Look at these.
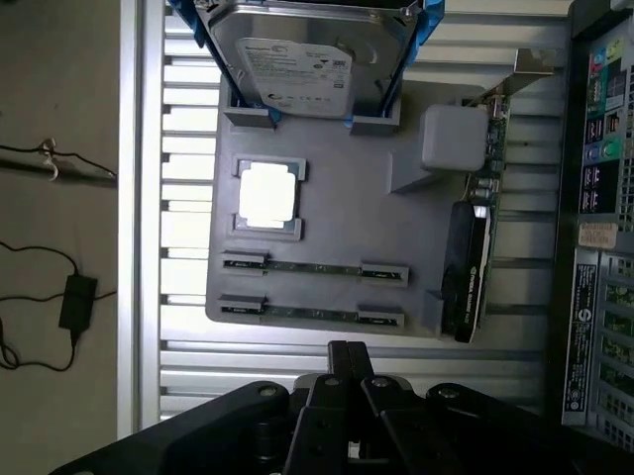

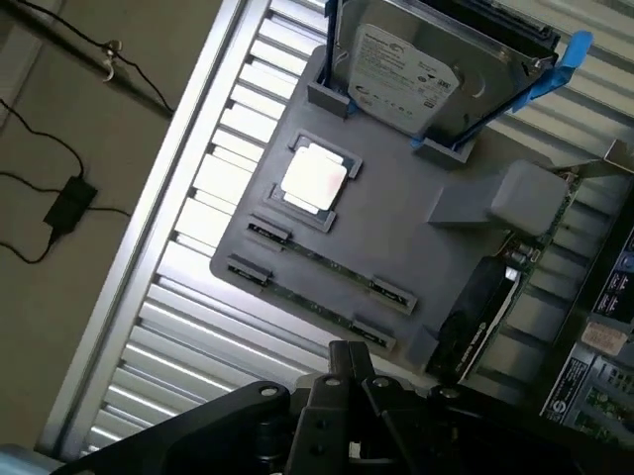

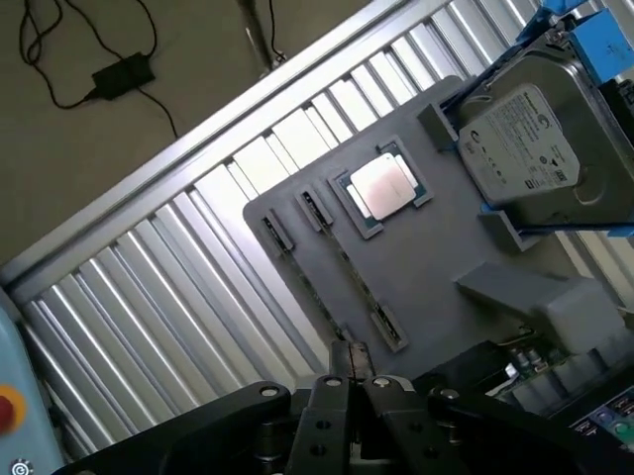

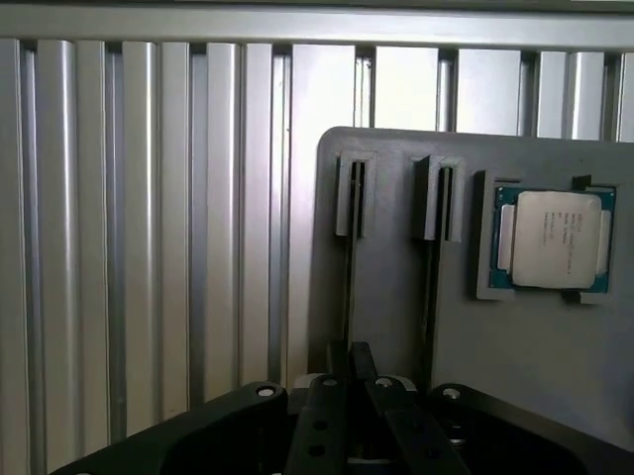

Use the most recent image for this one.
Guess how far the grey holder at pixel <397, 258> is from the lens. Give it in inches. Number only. 7.3
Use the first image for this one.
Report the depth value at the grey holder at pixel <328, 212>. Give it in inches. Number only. 12.4
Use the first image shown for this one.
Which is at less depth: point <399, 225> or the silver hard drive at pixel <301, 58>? silver hard drive at pixel <301, 58>
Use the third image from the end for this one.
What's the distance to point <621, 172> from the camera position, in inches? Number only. 7.8
